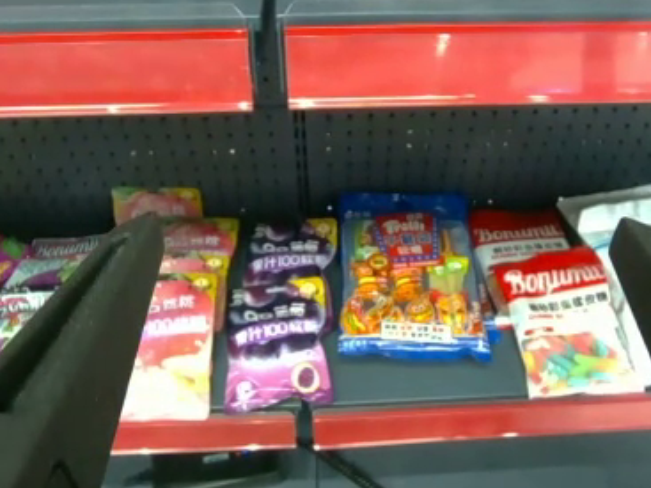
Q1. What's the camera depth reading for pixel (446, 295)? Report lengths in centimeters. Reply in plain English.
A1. That's 63.9 cm.

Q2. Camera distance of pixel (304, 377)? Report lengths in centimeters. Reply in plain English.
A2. About 59.1 cm.

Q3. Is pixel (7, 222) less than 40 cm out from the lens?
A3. No.

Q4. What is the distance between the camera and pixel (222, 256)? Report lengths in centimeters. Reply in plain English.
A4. Its depth is about 69.3 cm.

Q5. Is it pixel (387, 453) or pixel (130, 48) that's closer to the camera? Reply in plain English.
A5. Pixel (130, 48), by the look of it.

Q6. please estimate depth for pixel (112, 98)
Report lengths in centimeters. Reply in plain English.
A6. Pixel (112, 98) sits about 30.3 cm away.

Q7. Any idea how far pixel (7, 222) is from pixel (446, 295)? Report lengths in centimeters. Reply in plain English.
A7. I get 58.0 cm.

